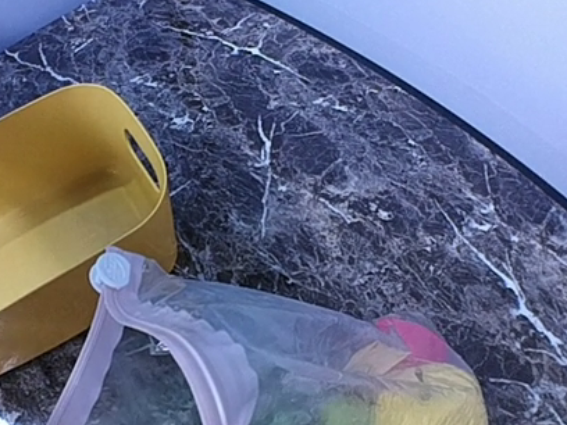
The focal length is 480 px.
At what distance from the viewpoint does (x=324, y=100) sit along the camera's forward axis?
57.7cm

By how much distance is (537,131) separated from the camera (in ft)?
1.64

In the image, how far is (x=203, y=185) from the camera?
50.5cm

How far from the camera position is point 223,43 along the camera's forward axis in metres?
0.65

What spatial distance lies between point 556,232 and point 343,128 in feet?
0.89

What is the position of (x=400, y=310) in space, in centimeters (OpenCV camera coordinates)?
(10.8, 8.8, 42.2)

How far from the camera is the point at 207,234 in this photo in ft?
1.54

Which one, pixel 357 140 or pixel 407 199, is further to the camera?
pixel 357 140

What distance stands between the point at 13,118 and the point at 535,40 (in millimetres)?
541

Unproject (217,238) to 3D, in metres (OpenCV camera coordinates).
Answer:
(-0.065, 0.025, 0.468)

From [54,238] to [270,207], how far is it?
0.23 meters

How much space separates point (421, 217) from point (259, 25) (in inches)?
15.15

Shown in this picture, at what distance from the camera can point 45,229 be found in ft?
1.54

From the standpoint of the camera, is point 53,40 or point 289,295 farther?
point 53,40

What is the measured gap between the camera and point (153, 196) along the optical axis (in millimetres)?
470

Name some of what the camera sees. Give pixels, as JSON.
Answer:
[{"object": "white slider", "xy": [111, 271]}, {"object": "yellow lemon", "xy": [428, 418]}]

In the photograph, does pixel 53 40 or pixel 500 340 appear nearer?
pixel 500 340

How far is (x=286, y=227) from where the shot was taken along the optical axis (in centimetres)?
47.4
